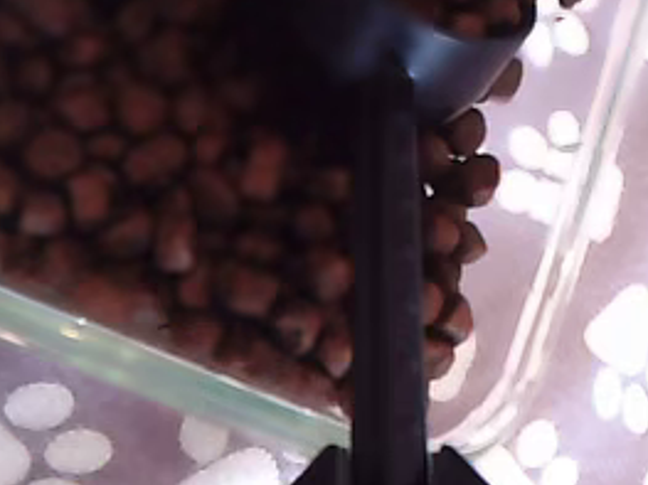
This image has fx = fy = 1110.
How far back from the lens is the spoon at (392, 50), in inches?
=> 6.8 inches
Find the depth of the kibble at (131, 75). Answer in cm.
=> 17.8 centimeters
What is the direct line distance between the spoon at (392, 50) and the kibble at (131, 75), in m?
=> 0.042 meters
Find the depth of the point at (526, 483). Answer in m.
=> 0.243 meters
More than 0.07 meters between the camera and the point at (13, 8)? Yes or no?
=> yes
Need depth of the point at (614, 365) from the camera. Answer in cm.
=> 25.5 centimeters
